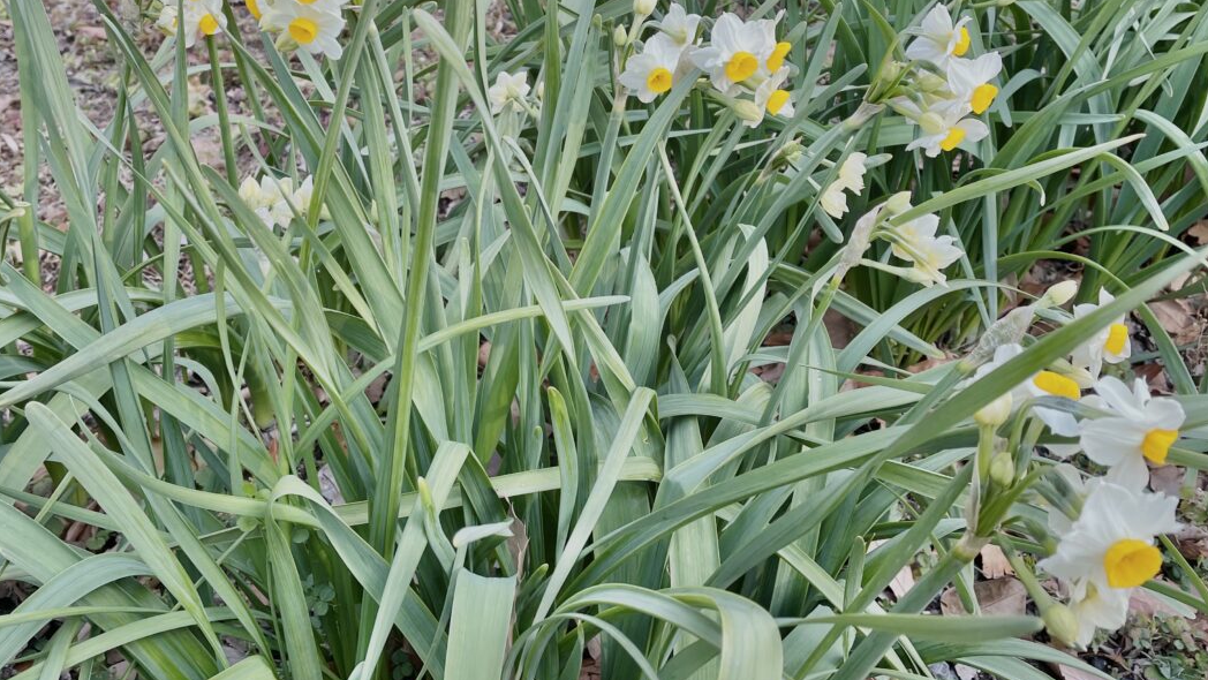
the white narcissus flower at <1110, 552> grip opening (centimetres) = 4.0
